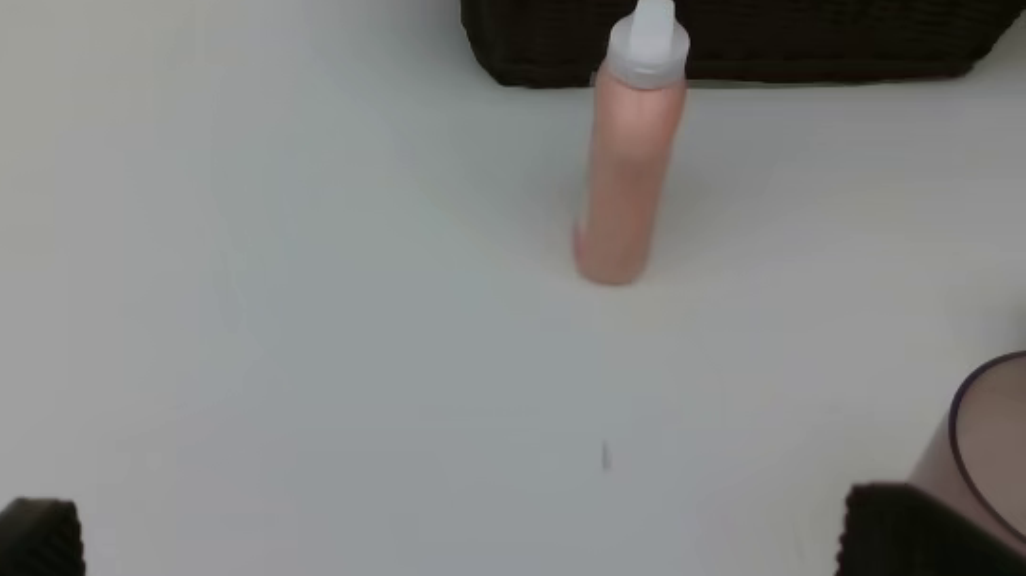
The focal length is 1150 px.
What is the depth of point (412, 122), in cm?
53.0
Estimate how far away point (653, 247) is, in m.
0.480
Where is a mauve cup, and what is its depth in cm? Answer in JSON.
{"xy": [994, 412], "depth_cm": 32.3}
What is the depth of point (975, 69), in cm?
55.2
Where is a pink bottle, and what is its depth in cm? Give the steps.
Location: (640, 80)
Endpoints: (593, 132), (671, 147)
Apparent span = √((671 − 593)² + (147 − 132)²) = 79 px
Real span ≈ 2.8 cm
Depth = focal length × real span / apparent span = 1150 × 2.8 / 79 = 40.8 cm
